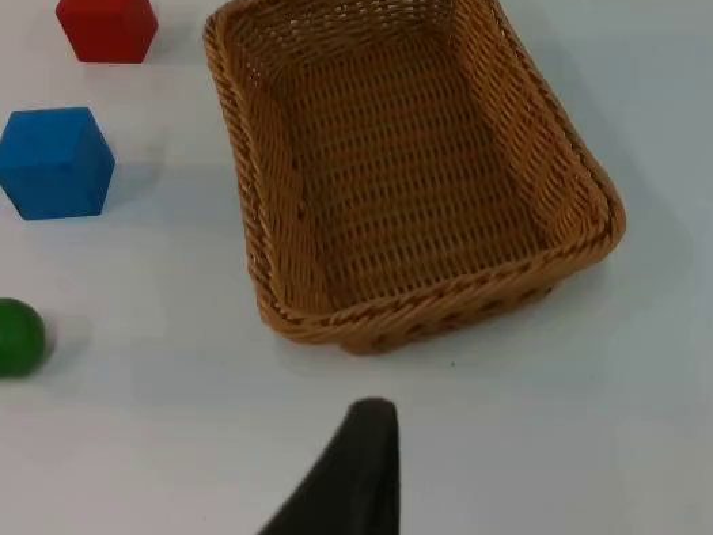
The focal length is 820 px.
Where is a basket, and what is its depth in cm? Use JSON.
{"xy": [448, 291], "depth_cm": 40.3}
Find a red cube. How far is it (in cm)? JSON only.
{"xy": [106, 16], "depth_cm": 59.3}
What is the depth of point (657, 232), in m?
0.499
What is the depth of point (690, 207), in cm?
51.0
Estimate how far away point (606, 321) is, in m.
0.462
